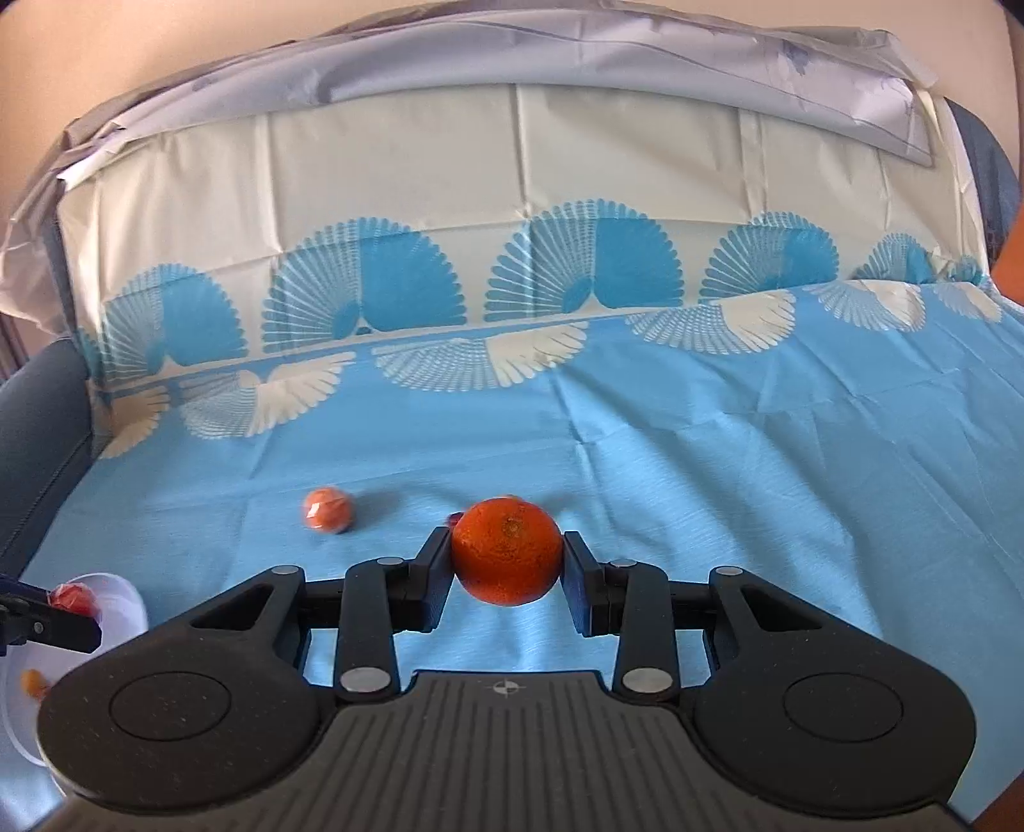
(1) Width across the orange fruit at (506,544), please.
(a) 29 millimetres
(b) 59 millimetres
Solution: a
